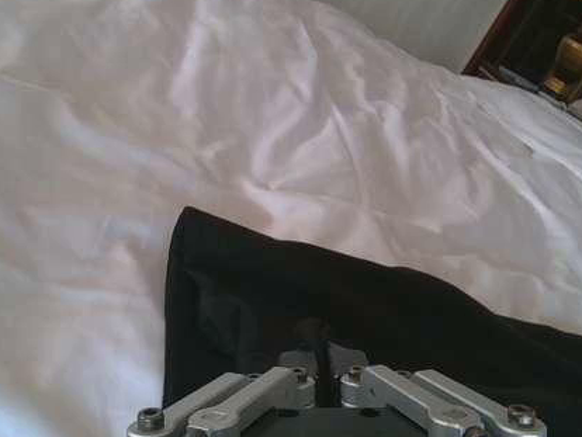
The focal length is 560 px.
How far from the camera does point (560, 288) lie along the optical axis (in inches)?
25.12

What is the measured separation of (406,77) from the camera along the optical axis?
1303mm

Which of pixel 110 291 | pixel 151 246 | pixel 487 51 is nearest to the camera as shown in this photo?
pixel 110 291

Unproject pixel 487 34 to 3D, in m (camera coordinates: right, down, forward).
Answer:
(1.265, -1.188, 3.607)

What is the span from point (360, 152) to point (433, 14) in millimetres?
3233

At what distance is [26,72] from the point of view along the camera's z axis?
45.5 cm

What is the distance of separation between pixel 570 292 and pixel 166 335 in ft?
1.675

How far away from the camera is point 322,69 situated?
92.8cm

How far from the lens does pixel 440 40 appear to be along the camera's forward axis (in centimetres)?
365.4

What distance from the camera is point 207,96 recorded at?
2.068 feet

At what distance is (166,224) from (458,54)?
12.141 ft

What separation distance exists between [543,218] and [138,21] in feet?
2.116

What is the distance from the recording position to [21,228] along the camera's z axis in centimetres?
31.6

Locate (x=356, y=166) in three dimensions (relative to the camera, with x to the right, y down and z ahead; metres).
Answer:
(0.074, -0.059, 0.635)

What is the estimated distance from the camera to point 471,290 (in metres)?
0.518

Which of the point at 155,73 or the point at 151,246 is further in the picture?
the point at 155,73

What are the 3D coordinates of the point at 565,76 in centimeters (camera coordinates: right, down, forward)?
(124.1, -64.1, 251.8)

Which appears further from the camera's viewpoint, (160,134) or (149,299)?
(160,134)

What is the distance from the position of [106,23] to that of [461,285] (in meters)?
0.490

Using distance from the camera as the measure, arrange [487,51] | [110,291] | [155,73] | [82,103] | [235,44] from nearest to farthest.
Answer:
[110,291] < [82,103] < [155,73] < [235,44] < [487,51]

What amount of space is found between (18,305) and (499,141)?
1088 millimetres

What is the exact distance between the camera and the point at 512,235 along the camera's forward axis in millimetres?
707

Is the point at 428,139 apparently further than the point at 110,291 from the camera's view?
Yes
